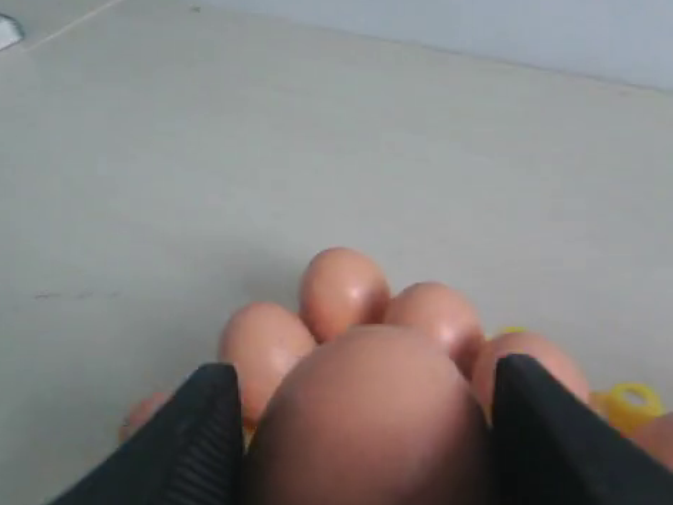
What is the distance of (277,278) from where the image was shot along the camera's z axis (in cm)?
41.1

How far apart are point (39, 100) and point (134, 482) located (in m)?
0.641

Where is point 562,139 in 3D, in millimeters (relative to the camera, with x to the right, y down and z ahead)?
(148, -74, 453)

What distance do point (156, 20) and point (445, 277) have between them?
1.636 feet

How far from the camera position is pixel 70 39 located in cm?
74.3

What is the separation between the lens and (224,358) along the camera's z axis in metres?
0.287

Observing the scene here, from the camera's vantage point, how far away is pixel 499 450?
114mm

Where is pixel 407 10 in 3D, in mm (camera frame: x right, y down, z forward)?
(58, -198, 565)

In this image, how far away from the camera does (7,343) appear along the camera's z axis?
1.373 ft

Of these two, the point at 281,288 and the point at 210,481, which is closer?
the point at 210,481

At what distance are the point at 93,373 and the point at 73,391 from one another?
0.044ft

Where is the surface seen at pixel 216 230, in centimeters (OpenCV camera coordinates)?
(-7.8, -1.4, 45.6)

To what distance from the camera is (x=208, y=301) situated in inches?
16.09

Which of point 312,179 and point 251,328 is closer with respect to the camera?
point 251,328

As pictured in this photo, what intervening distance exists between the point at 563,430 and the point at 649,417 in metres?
0.179

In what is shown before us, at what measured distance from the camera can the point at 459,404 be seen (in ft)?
0.361

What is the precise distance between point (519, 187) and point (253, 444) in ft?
1.122

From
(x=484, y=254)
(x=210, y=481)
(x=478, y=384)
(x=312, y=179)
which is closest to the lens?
(x=210, y=481)

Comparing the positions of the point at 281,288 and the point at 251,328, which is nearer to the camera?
the point at 251,328

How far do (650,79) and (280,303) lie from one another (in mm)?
291

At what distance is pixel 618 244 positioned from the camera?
1.233ft

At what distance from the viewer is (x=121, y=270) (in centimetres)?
44.6

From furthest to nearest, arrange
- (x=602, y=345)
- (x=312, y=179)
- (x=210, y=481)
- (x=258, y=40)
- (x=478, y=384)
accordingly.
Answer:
(x=258, y=40)
(x=312, y=179)
(x=602, y=345)
(x=478, y=384)
(x=210, y=481)
